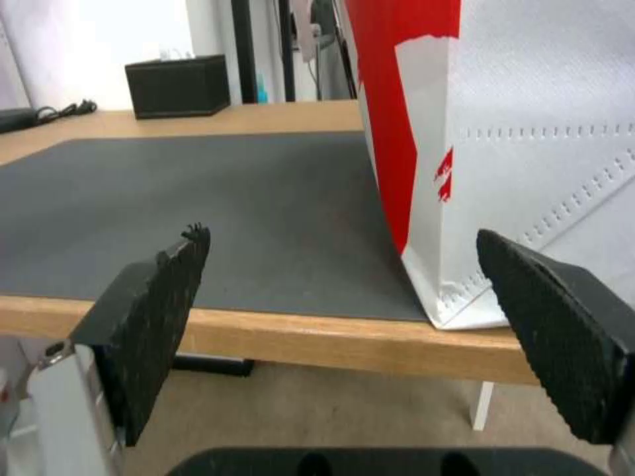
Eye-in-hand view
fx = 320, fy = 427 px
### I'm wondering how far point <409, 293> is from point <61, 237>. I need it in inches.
15.1 in

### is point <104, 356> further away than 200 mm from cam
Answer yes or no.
No

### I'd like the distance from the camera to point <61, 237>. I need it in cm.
36.3 cm

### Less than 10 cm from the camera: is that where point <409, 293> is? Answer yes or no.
No

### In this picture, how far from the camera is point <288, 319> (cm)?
25.7 cm

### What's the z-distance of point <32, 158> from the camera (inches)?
23.3 in

